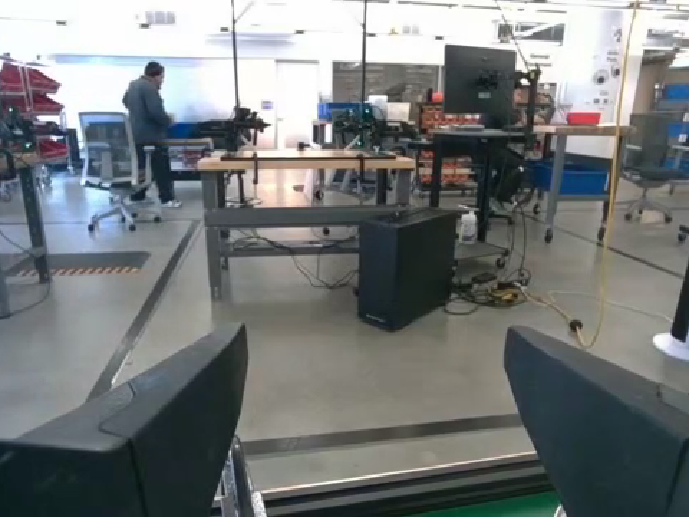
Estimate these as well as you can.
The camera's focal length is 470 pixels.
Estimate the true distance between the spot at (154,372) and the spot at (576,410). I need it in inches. 3 inches
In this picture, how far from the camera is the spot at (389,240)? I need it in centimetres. Maybe 214 centimetres.
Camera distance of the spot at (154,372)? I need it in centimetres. I'd estimate 8 centimetres.
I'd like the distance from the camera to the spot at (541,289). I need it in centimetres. The depth is 273 centimetres.
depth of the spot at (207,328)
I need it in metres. It's 2.19 metres away.
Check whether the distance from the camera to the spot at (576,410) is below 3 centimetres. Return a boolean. False
